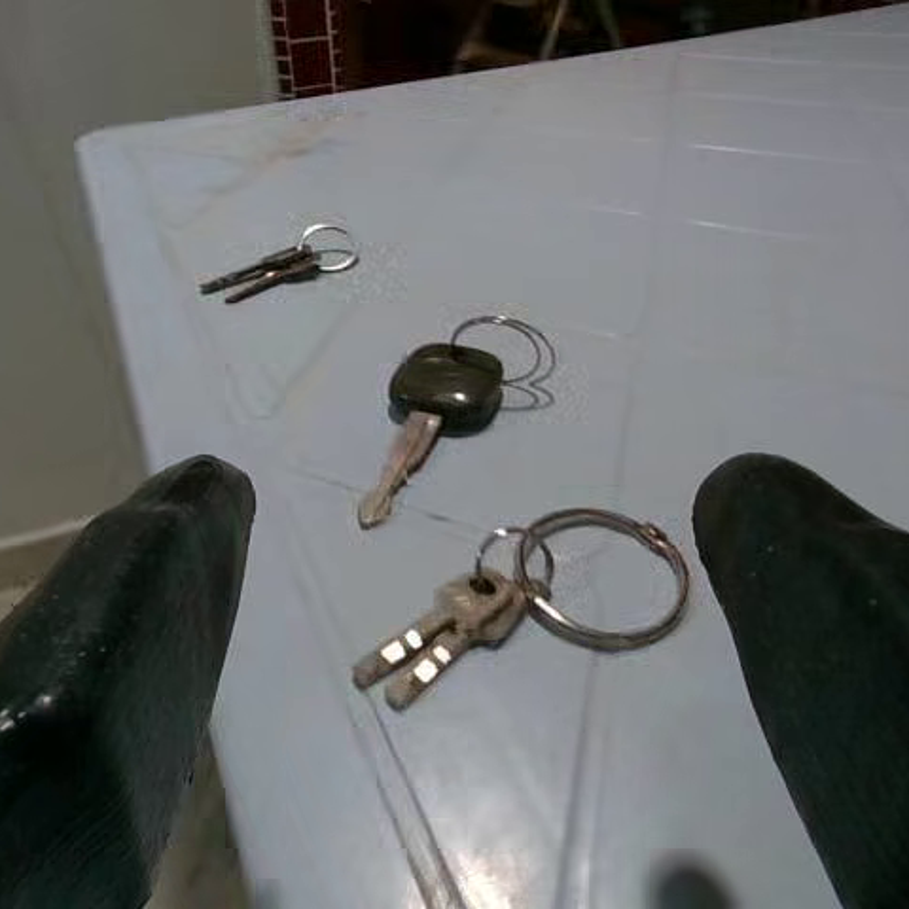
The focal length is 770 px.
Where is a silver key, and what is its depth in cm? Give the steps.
Location: (476, 610)
Edge pixels: (362, 688), (516, 585)
Apparent size = √((516 − 362)² + (688 − 585)²) = 185 px
True size ≈ 4.3 cm
Distance = focal length × true size ÷ apparent size = 770 × 4.3 ÷ 185 = 17.9 cm
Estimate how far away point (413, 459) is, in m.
0.224
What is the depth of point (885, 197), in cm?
37.7
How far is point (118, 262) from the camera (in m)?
0.342
